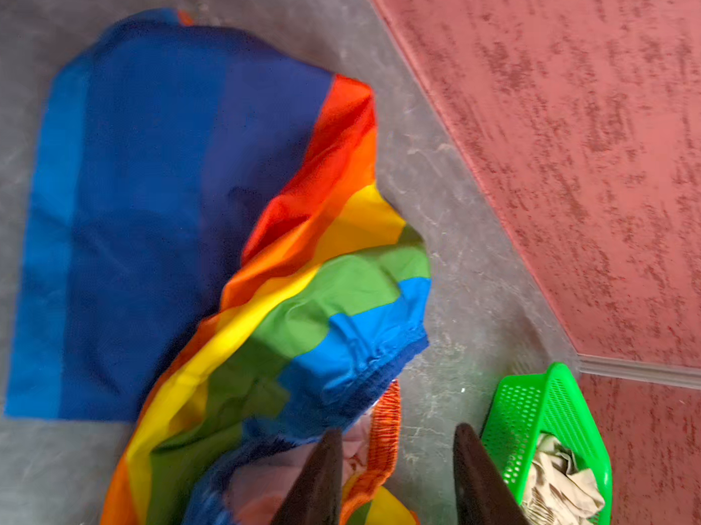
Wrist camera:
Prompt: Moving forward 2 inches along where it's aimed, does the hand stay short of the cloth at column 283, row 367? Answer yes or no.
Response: Yes.

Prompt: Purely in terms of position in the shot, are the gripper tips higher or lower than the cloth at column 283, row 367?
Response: Lower.

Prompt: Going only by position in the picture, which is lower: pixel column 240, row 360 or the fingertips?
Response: The fingertips.

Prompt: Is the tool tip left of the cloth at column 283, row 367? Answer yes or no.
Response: No.

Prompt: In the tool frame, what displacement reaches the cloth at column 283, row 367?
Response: Left: 3.3 inches; down: 3.9 inches; forward: 5.1 inches.

